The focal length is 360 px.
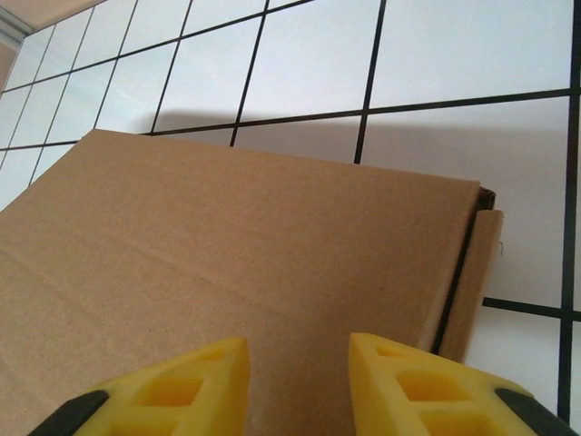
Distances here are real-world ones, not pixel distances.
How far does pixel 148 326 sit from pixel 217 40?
0.26 meters

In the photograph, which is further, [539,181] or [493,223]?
[539,181]

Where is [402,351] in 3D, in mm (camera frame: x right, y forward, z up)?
(25, 78, -28)

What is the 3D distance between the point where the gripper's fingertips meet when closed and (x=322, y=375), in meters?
0.02

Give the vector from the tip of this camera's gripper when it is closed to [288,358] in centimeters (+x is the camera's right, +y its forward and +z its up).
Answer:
(-0.3, 2.0, -0.9)

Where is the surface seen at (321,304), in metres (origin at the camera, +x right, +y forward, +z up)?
(0.010, 0.116, -0.027)

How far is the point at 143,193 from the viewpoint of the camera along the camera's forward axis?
0.625ft

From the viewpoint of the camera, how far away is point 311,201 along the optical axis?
0.14 meters

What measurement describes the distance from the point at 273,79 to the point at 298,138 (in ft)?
0.19

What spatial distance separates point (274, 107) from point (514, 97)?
5.70 inches

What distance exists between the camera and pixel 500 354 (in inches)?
5.83

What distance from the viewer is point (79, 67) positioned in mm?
434

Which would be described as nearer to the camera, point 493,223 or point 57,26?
point 493,223

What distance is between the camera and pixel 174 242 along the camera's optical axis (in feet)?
0.52

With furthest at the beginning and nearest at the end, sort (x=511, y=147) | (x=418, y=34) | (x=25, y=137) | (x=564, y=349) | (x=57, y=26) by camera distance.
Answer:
(x=57, y=26) > (x=25, y=137) > (x=418, y=34) > (x=511, y=147) > (x=564, y=349)

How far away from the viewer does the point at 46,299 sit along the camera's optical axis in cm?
16.7

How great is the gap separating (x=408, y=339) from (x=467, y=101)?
0.459 ft

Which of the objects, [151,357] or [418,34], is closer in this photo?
[151,357]

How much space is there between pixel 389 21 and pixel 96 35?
0.38 metres

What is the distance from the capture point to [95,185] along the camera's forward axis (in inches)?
8.48

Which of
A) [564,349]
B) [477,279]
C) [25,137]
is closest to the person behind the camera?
[477,279]

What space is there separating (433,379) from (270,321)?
6.1cm

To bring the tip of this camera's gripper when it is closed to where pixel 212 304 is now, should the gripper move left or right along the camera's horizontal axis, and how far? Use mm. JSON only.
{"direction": "left", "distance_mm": 30}

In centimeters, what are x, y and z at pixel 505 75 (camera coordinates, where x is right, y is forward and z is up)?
(10.8, 17.8, 7.3)

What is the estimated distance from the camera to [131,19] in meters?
0.40

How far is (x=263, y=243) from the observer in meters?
0.14

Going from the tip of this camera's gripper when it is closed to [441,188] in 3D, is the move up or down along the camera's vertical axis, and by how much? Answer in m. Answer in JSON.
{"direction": "up", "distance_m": 0.046}
